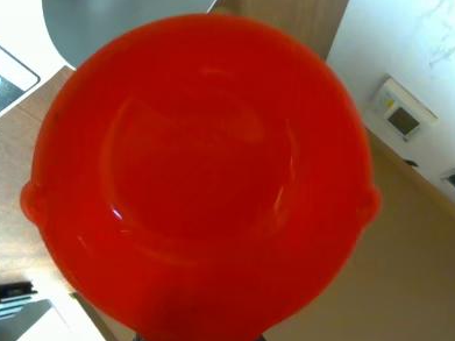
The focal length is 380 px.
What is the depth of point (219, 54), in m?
0.08
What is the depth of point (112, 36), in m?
0.22
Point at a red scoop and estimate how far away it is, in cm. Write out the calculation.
Location: (200, 201)
Endpoints: (102, 310), (300, 46)
Size in pixels = sqrt((300 - 102)**2 + (310 - 46)**2) = 330 px
True size ~ 7.3 cm
Distance = focal length * true size / size in pixels = 380 * 7.3 / 330 = 8.4 cm
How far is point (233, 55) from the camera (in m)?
0.08
